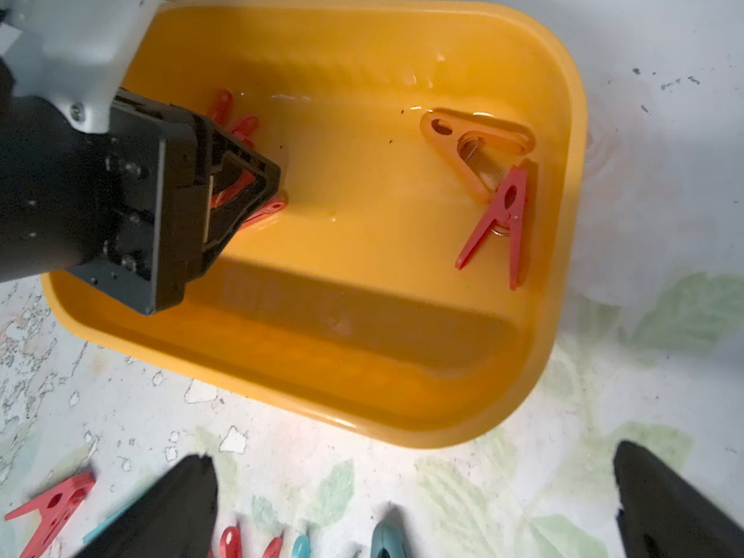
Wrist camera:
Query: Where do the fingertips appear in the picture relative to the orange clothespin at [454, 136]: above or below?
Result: below
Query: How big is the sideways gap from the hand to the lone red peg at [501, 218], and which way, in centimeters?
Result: right 4.8 cm
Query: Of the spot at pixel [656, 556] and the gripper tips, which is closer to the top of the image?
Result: the gripper tips
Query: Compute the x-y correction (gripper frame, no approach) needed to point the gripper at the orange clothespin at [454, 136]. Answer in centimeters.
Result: right 2.6 cm, up 3.0 cm
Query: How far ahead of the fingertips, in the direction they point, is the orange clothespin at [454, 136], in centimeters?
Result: ~15.7 cm
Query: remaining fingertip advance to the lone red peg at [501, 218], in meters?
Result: ~0.126 m
